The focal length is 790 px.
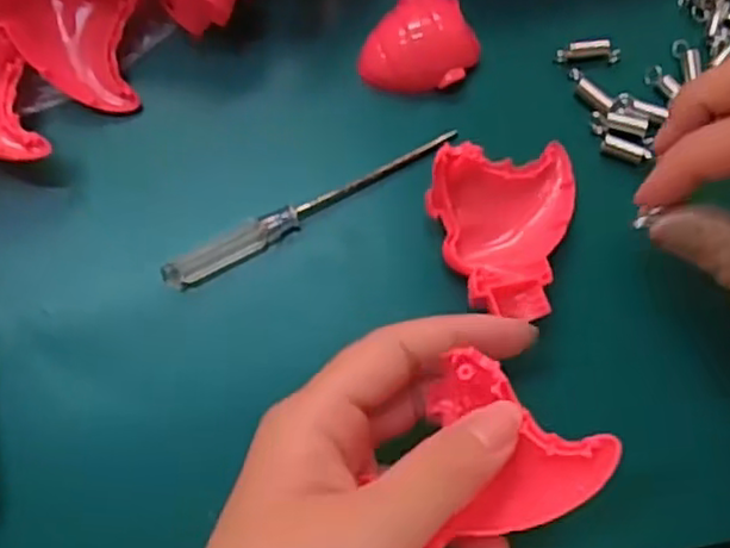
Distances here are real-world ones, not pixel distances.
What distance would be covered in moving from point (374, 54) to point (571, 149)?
0.273 ft

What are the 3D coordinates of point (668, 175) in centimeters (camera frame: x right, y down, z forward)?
(9.3, -3.0, 24.3)

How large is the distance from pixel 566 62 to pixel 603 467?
166mm

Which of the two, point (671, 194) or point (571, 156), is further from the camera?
point (571, 156)

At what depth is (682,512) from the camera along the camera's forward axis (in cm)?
28.7

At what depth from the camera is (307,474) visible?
0.210 metres

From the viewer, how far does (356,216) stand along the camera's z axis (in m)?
0.304

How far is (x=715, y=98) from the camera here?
24.4 cm

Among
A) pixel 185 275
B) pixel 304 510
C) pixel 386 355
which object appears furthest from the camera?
pixel 185 275

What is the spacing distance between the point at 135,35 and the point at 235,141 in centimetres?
5.4

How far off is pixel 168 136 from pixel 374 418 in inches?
5.61

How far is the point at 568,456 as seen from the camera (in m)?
0.216

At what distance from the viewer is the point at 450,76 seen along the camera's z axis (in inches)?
11.94

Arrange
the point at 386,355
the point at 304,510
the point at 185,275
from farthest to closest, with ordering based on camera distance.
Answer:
the point at 185,275, the point at 386,355, the point at 304,510

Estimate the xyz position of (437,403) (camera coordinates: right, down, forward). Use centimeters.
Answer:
(2.3, 4.0, 24.8)

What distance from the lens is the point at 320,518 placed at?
0.197 m

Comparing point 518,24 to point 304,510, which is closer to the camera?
point 304,510

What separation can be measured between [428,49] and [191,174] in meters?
0.104

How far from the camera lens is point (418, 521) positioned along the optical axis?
19.9cm

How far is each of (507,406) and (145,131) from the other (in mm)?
177

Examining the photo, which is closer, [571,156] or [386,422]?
[386,422]

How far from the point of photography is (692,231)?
0.246 metres

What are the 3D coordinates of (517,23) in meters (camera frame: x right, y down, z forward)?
(0.060, -0.099, 0.313)
